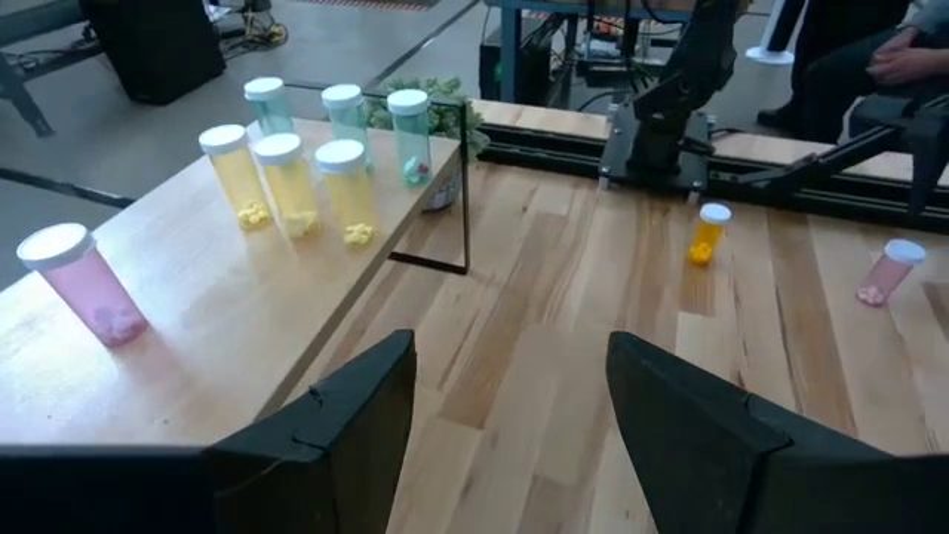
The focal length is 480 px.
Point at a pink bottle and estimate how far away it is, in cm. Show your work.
Position in the image: (57, 252)
Opposite edges: (66, 302), (105, 263)
Span in the image = √((105 − 66)² + (302 − 263)²) = 55 px
Real span ≈ 2.4 cm
Depth = focal length × real span ÷ span in the image = 480 × 2.4 ÷ 55 = 20.9 cm
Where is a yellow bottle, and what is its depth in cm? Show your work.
Position in the image: (341, 155)
Opposite edges: (335, 141), (369, 241)
Span in the image = √((369 − 335)² + (241 − 141)²) = 106 px
Real span ≈ 6.3 cm
Depth = focal length × real span ÷ span in the image = 480 × 6.3 ÷ 106 = 28.5 cm
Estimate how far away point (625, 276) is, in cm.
48.4
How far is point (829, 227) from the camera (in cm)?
53.2
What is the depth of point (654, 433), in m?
0.085
